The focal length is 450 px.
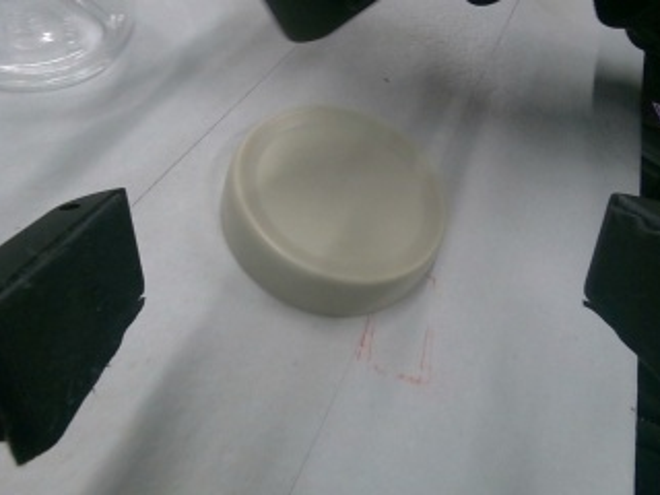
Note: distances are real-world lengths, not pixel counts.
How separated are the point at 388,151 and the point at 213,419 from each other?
114 mm

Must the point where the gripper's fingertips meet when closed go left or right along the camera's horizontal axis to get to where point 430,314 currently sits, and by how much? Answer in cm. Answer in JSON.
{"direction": "right", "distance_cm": 3.1}

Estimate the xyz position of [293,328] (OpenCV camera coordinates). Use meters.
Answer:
(-0.012, 0.027, 0.149)

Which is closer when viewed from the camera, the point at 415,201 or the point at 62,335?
the point at 62,335

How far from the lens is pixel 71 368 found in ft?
0.22

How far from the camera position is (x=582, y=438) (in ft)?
0.52

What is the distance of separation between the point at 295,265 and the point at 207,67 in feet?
0.38

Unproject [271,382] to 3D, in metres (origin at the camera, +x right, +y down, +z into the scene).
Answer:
(-0.018, 0.042, 0.138)

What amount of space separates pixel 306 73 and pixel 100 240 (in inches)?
6.69

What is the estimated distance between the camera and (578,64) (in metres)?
0.30

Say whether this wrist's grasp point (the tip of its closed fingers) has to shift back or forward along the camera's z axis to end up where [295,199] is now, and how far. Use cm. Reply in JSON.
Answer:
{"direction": "forward", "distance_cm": 4.6}

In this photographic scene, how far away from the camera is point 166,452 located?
12.1 cm

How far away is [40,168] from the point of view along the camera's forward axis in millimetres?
154

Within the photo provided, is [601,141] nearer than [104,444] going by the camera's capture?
No

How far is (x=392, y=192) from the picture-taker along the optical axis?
16.6 centimetres

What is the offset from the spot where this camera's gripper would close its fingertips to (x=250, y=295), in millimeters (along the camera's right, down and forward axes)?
(-33, 21, 44)

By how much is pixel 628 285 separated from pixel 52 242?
92 mm

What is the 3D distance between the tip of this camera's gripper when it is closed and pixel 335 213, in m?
0.05

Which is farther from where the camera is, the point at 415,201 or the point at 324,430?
the point at 415,201

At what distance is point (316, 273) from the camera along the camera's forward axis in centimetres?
14.1

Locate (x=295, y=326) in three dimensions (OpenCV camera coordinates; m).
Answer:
(-0.011, 0.027, 0.150)

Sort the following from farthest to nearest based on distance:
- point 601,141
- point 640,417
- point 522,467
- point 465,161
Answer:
point 601,141 > point 465,161 > point 640,417 > point 522,467

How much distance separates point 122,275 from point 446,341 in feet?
0.39

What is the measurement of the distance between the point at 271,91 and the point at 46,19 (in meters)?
0.10

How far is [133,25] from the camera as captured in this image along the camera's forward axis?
0.20 metres

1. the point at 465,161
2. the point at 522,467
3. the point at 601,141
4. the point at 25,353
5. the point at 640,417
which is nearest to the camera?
the point at 25,353

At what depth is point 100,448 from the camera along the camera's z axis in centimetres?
11.8
